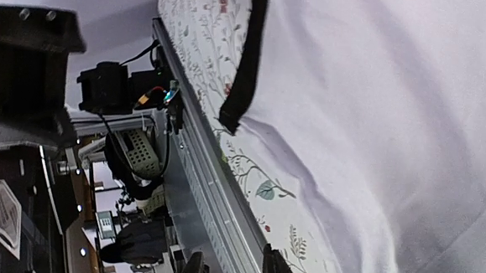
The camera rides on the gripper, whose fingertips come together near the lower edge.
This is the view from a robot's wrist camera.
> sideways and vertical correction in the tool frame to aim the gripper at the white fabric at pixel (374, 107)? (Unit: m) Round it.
0.06 m right and 0.05 m up.
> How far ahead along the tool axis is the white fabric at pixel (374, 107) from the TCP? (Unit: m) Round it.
0.03 m.
